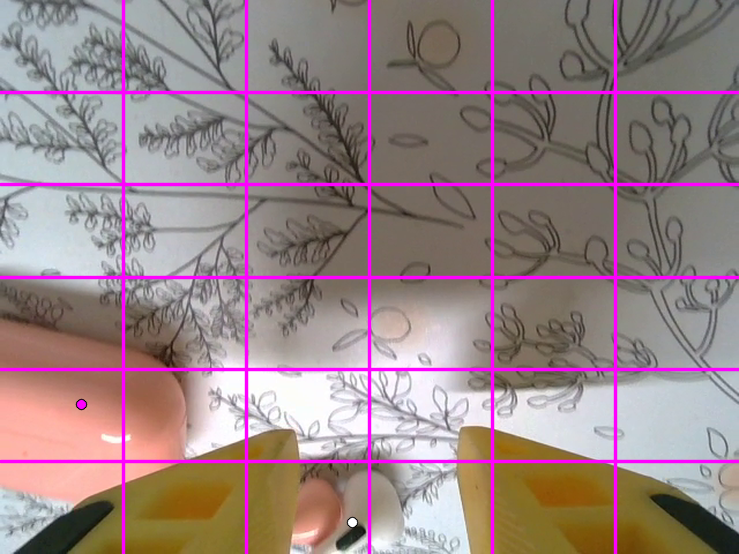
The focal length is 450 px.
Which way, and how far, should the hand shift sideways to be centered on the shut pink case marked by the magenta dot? left by 6 cm
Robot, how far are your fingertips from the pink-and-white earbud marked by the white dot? 4 cm
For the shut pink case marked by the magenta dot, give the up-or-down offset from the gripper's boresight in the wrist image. up by 1 cm
